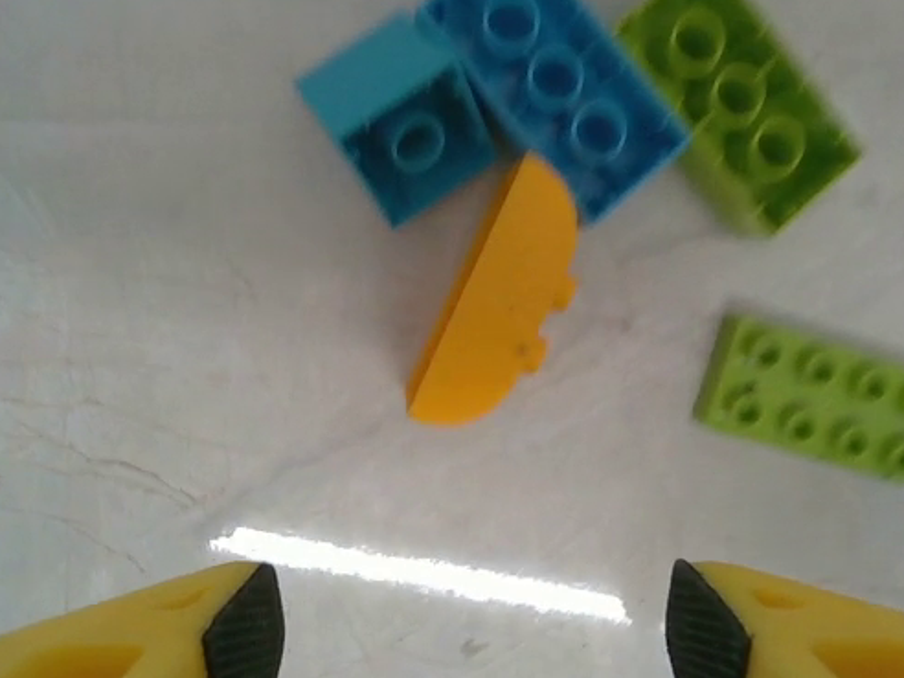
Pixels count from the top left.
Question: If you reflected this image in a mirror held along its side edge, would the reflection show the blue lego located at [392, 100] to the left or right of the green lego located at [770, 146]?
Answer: Right

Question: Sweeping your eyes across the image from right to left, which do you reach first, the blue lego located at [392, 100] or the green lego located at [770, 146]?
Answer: The green lego

